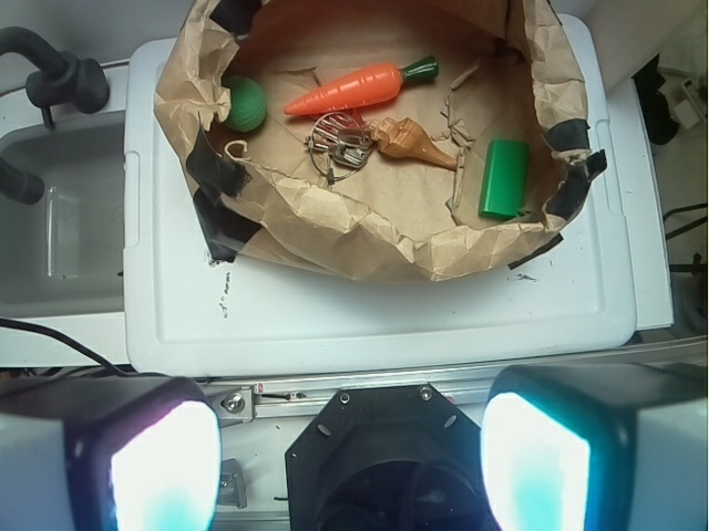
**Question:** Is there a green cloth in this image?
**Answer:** No.

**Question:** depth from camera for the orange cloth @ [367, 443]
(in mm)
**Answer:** Orange cloth not found.

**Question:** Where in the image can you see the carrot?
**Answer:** [349, 86]

